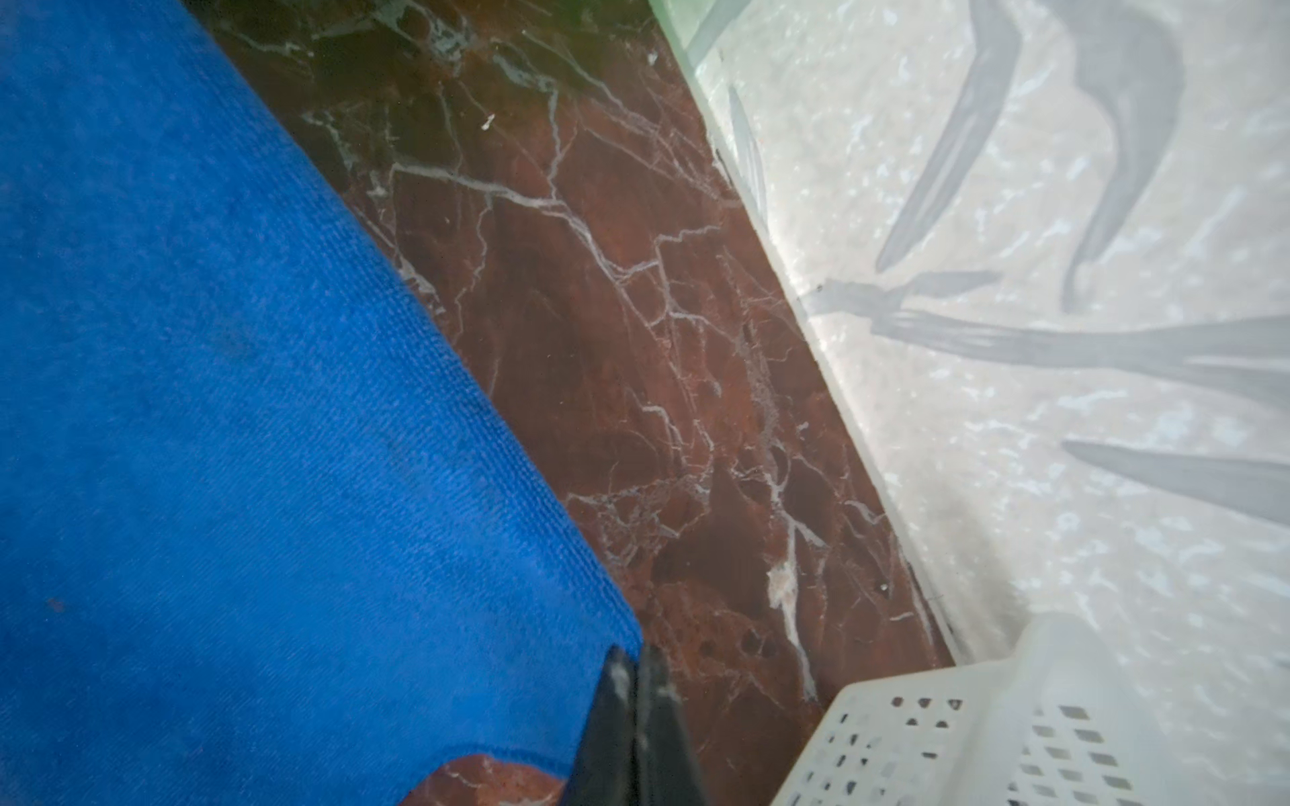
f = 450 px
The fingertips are 105 mm off the counter.
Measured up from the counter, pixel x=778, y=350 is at 0 mm.
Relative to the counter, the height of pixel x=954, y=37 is 121 mm.
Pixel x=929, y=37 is 113 mm above the counter.
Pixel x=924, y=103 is 99 mm above the counter.
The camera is 201 mm above the counter.
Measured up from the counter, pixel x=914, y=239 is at 66 mm.
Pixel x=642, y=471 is 0 mm above the counter.
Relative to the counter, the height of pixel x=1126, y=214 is 144 mm.
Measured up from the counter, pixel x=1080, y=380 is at 104 mm.
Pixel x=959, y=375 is 56 mm above the counter.
